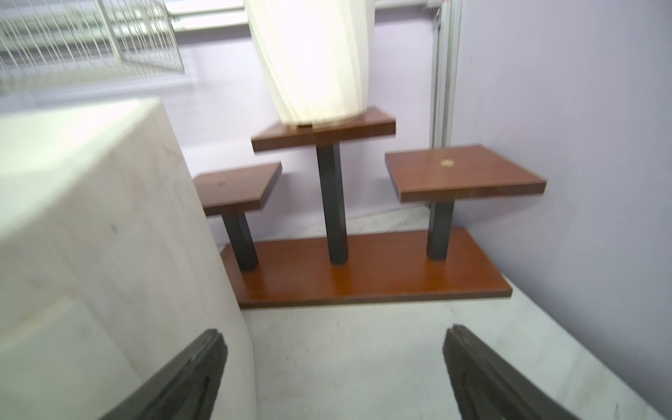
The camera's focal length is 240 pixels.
please estimate depth for point (402, 321)
Round it. Spell it out. -> thirty-one centimetres
Point (414, 47) or point (124, 26): which one is nearer the camera? -> point (124, 26)
Check whether point (174, 283) lies at a greater depth than point (308, 81). True or false? -> false
Does point (376, 368) sit beyond the 10 centimetres mark from the camera? True or false? -> true
